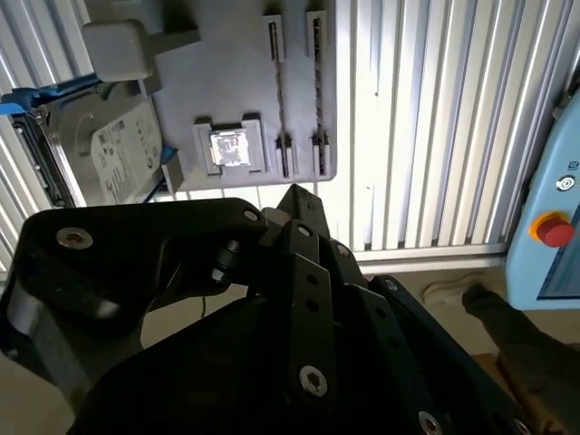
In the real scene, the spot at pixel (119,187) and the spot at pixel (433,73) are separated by 29 cm, point to point.
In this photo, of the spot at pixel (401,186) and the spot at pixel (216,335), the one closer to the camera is the spot at pixel (216,335).
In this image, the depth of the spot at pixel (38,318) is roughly 7 cm.
